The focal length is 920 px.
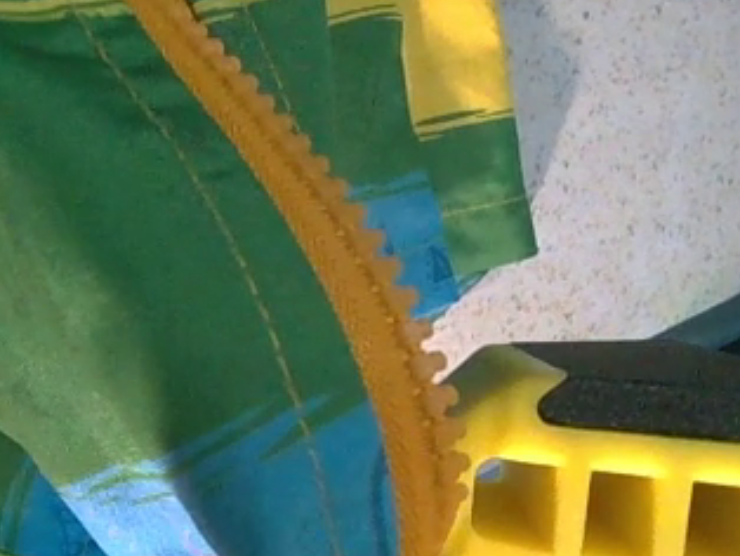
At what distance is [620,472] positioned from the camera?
10.3 cm

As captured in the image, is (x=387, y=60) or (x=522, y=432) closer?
(x=522, y=432)

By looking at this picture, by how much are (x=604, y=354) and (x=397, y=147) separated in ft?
0.615

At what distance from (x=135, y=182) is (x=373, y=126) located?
0.667 feet

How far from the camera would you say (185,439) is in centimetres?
8.8

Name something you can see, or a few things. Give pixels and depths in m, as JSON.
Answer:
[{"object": "orange zipper", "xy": [352, 262], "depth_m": 0.099}]

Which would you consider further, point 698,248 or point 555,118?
point 698,248

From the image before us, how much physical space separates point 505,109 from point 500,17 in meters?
0.046

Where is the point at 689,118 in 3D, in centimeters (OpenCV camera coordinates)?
(14.8, -7.3, 44.5)

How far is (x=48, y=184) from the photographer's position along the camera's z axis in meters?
0.087

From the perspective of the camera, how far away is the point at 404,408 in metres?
0.102

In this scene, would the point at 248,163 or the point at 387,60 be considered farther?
the point at 387,60

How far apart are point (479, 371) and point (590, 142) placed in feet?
0.987

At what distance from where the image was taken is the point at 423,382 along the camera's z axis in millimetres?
105

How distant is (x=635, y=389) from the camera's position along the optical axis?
4.06 inches

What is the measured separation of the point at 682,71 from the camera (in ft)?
1.419

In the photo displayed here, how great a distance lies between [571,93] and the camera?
1.257 feet

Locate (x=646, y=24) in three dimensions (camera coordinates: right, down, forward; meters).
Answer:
(0.117, -0.106, 0.408)
